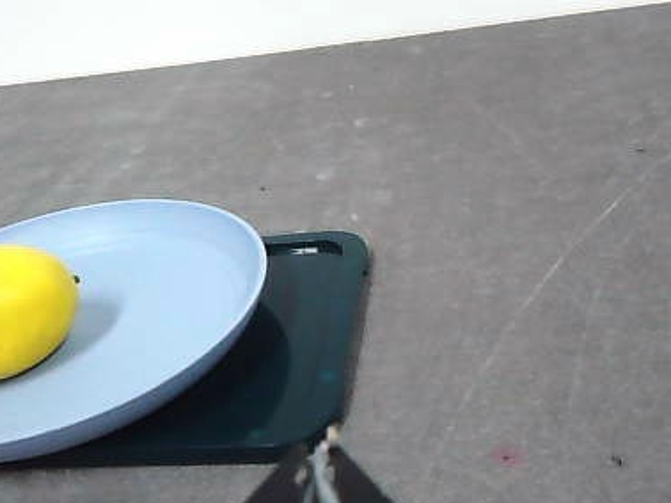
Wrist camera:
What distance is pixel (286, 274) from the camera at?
411 mm

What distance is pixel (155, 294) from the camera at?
400 mm

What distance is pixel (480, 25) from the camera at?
735 mm

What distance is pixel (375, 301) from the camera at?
385 mm

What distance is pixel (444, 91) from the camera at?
612 mm

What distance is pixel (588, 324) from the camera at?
346 mm

